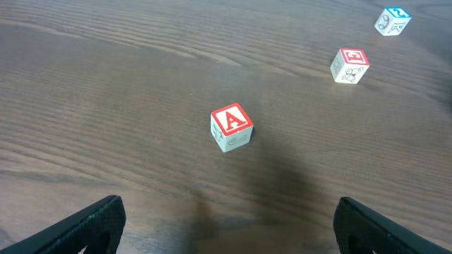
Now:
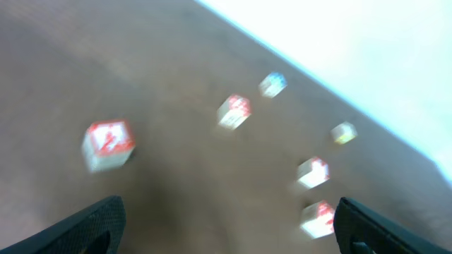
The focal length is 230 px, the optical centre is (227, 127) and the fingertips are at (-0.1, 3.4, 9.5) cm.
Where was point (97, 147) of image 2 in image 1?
[222, 129]
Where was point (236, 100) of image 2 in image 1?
[349, 51]
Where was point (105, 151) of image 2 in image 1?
[230, 131]
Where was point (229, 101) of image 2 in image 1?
[341, 54]
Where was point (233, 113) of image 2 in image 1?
[350, 66]
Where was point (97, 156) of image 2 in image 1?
[224, 137]
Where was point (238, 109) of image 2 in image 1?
[354, 60]
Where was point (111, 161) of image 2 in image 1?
[237, 140]
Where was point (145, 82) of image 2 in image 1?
[246, 62]
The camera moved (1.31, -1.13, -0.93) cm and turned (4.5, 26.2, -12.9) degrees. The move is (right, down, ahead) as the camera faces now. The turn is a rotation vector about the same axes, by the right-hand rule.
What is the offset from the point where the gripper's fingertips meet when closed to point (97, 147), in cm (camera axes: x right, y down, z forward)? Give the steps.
Match in image 1: (222, 129)
Lens distortion: small
With the camera's turn undone = (222, 129) rotated by (-4.5, -26.2, 12.9) degrees = (106, 134)
Parallax in y = 134 - 147 = -13 px
Pixels from centre = 134 - 127 = 7 px
Depth = (focal length * move down - pixels from centre * move ahead) / parallax = (230 * (-1.13) - 7 * (-0.93)) / (-13) = (-259.9 - (-6.51)) / (-13) = -253.39 / (-13) = 19.5 cm
Right of the camera = (x - centre x) * depth / focal length = (97 - 227) * 19.5 / 230 = -11.0 cm
Down from the camera = (y - centre y) * depth / focal length = (147 - 127) * 19.5 / 230 = 1.7 cm
From the fingertips = (right, down, depth) - fingertips = (-11.0, 1.7, 19.5) - (-0.1, 3.4, 9.5) = (-10.9, -1.7, 10.0) cm
Would the fingertips close on that exact spot? no
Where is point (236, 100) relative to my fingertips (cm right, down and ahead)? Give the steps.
Match in image 1: (349, 51)
Lens distortion: small
With the camera's turn undone = (349, 51) rotated by (-4.5, -26.2, 12.9) degrees = (243, 93)
Parallax in x = 243 - 236 = 7 px, too small to triangulate
Depth by eye ~ 33.4 cm
Right of the camera = (x - centre x) * depth / focal length = (236 - 227) * 33.4 / 230 = 1.3 cm
Down from the camera = (y - centre y) * depth / focal length = (100 - 127) * 33.4 / 230 = -3.9 cm
From the fingertips = (right, down, depth) - fingertips = (1.3, -3.9, 33.4) - (-0.1, 3.4, 9.5) = (1.4, -7.3, 23.9) cm
Would the fingertips close on that exact spot? no
